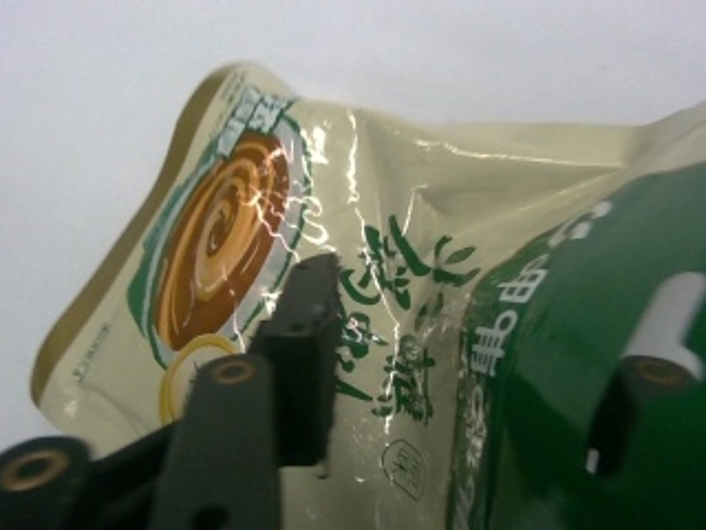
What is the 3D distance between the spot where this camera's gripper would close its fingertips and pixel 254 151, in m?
0.062

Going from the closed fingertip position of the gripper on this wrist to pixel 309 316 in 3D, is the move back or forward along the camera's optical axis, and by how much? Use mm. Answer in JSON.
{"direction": "back", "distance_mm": 32}

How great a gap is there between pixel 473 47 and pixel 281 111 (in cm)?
6.5

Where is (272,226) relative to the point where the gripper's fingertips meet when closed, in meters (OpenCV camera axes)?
(-0.035, -0.017, 0.017)

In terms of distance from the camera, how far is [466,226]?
0.346ft

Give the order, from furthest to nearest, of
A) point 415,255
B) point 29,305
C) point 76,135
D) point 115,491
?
point 76,135 > point 29,305 > point 415,255 > point 115,491

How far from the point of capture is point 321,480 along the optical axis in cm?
8.9

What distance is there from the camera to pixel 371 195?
0.106 meters

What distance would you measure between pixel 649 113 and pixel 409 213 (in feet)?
0.245

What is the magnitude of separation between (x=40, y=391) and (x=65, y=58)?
135 millimetres

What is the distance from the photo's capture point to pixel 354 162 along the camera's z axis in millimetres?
109

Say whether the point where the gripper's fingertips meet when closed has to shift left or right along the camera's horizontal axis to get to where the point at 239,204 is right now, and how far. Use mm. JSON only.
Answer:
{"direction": "left", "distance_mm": 45}

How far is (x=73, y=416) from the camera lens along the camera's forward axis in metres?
0.135

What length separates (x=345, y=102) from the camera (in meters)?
0.156

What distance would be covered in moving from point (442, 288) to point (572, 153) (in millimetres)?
46

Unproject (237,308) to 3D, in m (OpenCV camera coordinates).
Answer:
(-0.030, 0.011, 0.125)

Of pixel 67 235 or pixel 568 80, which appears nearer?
pixel 568 80

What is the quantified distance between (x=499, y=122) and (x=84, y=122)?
150 millimetres

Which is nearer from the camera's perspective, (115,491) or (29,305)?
(115,491)

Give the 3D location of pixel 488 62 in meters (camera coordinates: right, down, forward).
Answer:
(0.042, -0.062, 0.146)

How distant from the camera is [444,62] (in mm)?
150

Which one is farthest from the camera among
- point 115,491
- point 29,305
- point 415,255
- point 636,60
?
point 29,305

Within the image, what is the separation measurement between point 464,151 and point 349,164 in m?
0.026

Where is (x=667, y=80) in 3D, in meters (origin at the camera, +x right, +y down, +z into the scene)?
(0.088, -0.052, 0.130)

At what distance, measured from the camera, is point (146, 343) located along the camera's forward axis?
13.1 centimetres

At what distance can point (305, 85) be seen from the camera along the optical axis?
0.163 meters

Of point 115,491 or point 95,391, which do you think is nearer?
point 115,491
